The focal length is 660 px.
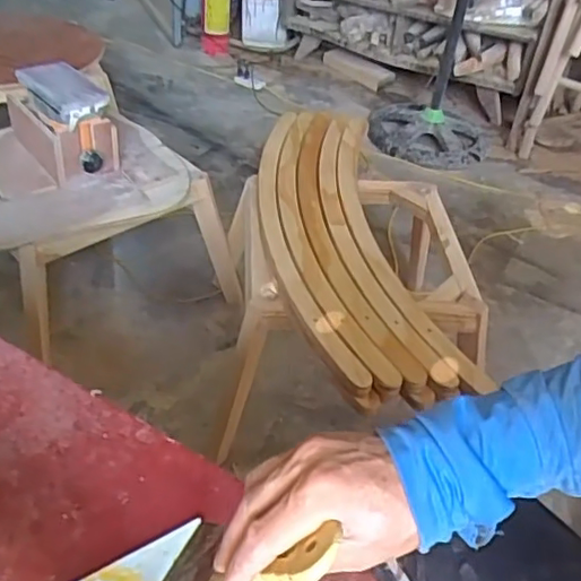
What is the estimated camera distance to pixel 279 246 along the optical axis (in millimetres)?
1256

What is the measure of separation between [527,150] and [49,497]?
8.097 ft

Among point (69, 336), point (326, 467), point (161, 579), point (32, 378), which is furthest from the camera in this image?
point (69, 336)

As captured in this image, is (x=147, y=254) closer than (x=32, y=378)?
No

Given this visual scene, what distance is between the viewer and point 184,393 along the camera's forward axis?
1524mm

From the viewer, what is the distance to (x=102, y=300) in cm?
168.9

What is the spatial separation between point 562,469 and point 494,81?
8.540 ft

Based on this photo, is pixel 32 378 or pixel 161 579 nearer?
pixel 161 579

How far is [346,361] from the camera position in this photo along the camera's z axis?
1049 millimetres

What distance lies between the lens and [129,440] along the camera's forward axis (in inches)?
23.80

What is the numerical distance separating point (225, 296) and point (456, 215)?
2.932ft

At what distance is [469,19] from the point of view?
2619mm

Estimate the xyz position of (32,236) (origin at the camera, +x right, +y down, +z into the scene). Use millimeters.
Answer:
(-502, -105, 1278)

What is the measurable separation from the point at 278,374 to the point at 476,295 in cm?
53.1

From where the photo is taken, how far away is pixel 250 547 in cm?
37.3

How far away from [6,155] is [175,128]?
1113mm

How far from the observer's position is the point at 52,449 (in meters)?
0.589

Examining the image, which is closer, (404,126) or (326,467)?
(326,467)

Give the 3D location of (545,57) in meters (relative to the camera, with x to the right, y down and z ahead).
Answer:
(0.978, -0.895, 2.454)

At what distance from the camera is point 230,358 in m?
1.571

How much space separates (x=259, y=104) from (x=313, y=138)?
1.203m

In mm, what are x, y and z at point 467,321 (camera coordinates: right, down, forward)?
(338, 59, 1252)

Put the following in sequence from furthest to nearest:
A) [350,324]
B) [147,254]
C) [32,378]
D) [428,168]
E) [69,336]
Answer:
[428,168] > [147,254] > [69,336] > [350,324] > [32,378]
